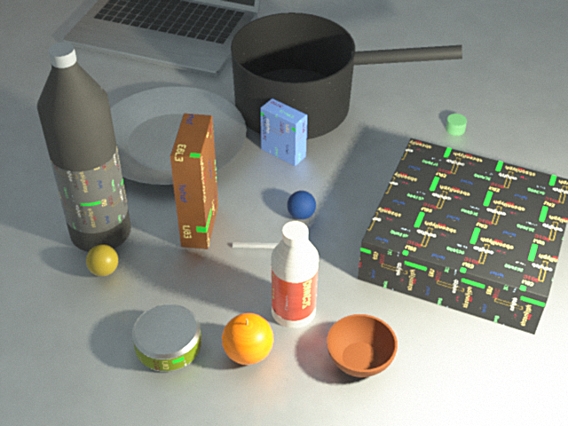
How far back from the lens is the surface at 295,195? Answer in cm.
121 centimetres, roughly.
The ball at 102,260 or the cylinder at 456,124, farther from camera?
The cylinder is further away.
The box at 283,131 closer than 90 centimetres to the lens? True or false?
False.
Straight-line distance, the ball at 102,260 to the pot at 305,60? Answer in cm.
Approximately 56 centimetres.
What's the as-the-crow-flies distance from the cylinder at 456,124 to the box at 283,131? Answer in cm.
Roughly 29 centimetres in a straight line.
the depth at the surface at 294,273? Answer in cm.
102 centimetres.
